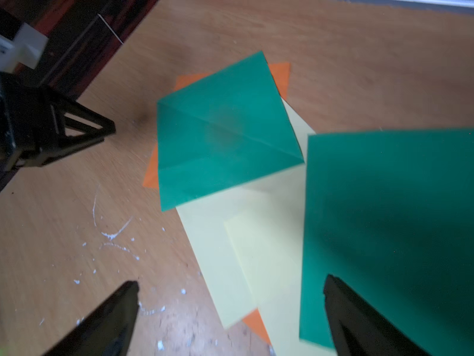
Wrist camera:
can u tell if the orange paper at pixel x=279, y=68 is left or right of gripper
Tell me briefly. Hmm, right.
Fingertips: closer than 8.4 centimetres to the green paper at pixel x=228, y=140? No
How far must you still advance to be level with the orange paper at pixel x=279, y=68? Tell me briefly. Approx. 24.9 centimetres.
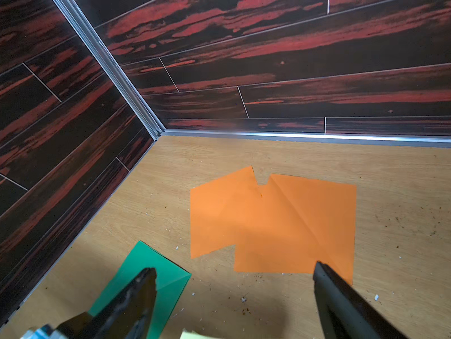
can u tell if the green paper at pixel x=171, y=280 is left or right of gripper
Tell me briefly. Hmm, left.
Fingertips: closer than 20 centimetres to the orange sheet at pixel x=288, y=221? No
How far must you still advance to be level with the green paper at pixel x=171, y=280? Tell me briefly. Approx. 19.7 centimetres.
